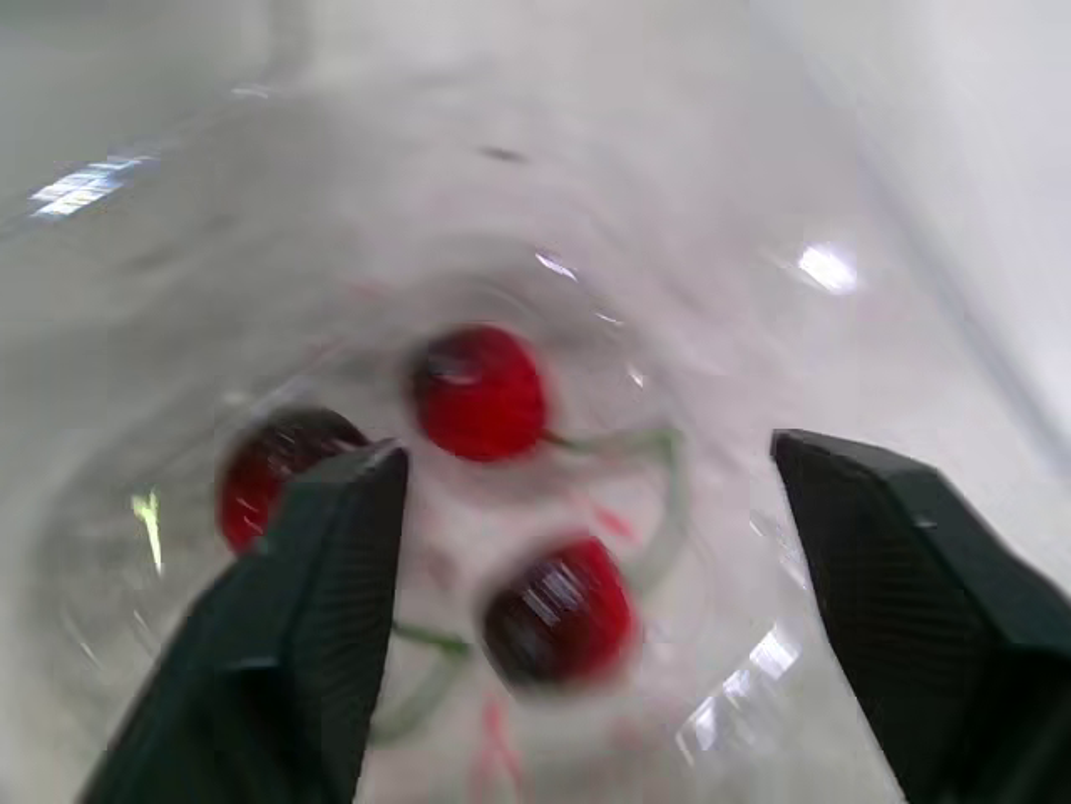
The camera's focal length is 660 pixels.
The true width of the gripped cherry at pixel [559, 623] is 3 cm.
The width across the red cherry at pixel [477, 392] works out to 3 cm.
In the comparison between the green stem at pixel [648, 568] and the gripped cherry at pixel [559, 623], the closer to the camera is the gripped cherry.
